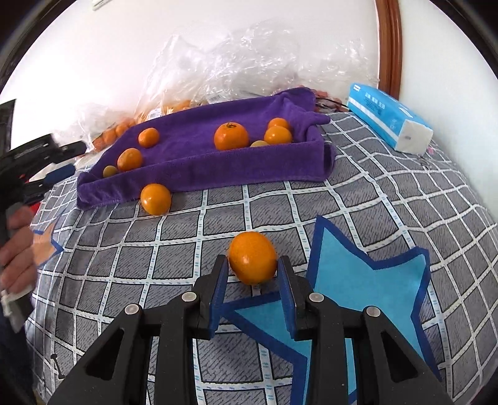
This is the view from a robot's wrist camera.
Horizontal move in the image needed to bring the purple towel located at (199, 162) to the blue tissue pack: right.
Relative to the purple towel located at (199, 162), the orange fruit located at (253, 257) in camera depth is closer.
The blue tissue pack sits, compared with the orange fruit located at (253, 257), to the right in the photo.
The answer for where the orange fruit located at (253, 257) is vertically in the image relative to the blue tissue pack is down.
